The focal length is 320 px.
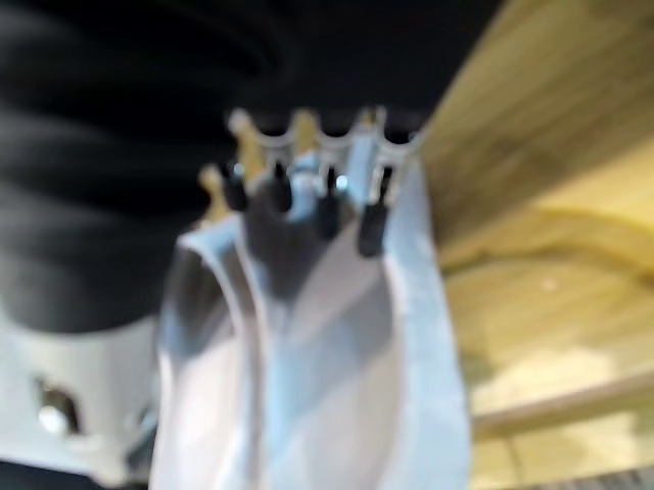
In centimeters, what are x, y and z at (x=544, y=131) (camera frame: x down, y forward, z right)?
(-6.2, 15.4, 11.1)

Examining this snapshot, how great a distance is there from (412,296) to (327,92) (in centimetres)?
8.3

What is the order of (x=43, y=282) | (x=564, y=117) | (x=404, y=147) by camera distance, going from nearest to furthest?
(x=43, y=282)
(x=404, y=147)
(x=564, y=117)

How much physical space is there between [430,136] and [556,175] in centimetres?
7.1

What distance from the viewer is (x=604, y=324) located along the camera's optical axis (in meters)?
0.12

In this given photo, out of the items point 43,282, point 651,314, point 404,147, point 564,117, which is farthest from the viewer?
point 564,117

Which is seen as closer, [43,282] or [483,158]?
[43,282]

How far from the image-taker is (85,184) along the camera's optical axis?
0.172 feet

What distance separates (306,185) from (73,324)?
126mm

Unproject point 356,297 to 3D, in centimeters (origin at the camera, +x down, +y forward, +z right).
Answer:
(1.8, 15.4, 2.1)

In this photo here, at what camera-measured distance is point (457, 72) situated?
71 mm

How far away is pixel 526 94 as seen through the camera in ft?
0.53

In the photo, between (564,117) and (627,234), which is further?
(564,117)

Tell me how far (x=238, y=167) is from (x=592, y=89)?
0.527ft

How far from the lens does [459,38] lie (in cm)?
6.2

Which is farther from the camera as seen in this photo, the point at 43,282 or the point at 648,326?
the point at 648,326

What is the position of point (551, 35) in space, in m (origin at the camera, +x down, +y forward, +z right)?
(-0.112, 0.159, 0.119)

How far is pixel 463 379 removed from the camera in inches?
5.82

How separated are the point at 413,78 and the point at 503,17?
16.5 cm

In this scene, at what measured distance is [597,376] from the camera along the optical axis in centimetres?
12.0

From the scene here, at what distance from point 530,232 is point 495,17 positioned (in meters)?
0.11

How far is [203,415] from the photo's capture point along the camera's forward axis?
18.3 centimetres

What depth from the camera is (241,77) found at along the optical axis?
2.16 inches
